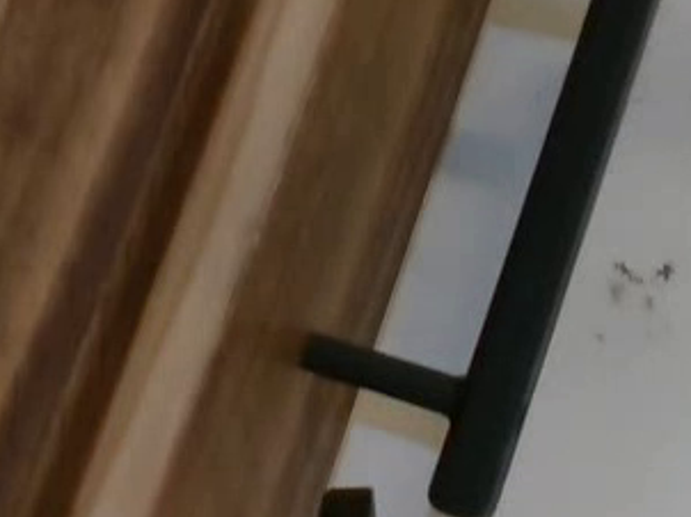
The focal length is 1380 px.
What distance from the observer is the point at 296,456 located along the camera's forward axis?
354mm

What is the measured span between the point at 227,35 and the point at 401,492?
0.498ft

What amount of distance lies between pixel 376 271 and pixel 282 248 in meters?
0.071

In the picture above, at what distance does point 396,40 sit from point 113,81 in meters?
0.081

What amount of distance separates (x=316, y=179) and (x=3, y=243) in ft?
0.236

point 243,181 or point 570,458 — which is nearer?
point 243,181

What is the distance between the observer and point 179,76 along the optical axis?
0.955ft

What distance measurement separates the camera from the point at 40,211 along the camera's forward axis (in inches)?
11.25

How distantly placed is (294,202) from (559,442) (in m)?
0.119

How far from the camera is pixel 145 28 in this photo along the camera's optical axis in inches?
11.48

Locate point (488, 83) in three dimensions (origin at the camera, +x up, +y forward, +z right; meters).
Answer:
(0.053, 0.417, 0.043)

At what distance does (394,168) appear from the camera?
366 millimetres

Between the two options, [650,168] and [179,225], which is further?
[650,168]

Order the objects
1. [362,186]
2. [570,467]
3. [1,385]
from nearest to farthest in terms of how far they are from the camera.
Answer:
[1,385], [362,186], [570,467]

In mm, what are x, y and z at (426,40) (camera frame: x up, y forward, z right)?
(57, 361, 21)

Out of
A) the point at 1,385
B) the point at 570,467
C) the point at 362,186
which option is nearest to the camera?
the point at 1,385

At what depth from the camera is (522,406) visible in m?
0.320

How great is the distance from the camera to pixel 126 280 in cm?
28.6

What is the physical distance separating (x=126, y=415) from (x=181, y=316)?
2.3 cm

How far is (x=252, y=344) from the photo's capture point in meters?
0.308

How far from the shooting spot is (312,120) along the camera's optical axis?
0.306m

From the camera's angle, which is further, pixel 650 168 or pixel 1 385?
pixel 650 168

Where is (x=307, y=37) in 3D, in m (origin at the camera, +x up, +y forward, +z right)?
(0.048, 0.302, -0.008)
